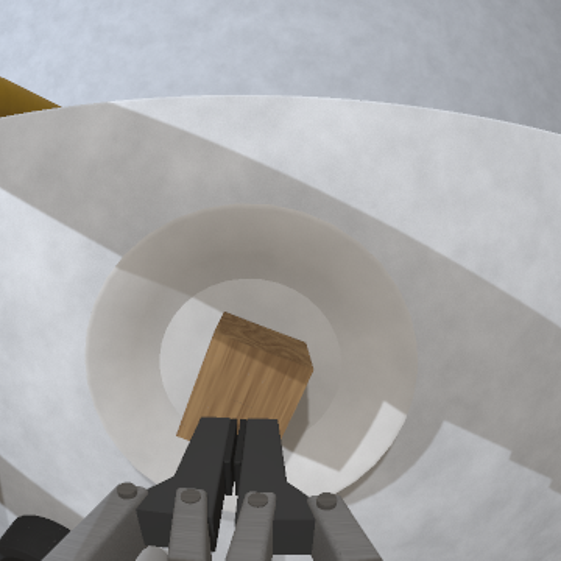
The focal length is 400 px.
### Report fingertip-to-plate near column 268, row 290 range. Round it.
It's 5 inches.

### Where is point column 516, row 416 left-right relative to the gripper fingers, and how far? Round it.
It's 8 inches to the right.

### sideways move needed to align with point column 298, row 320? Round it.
That's 1 inch to the right.

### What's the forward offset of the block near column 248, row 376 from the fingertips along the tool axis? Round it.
Close to 3 inches.

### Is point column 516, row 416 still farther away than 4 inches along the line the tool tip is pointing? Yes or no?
Yes.

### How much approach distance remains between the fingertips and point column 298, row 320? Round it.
About 5 inches along the axis.

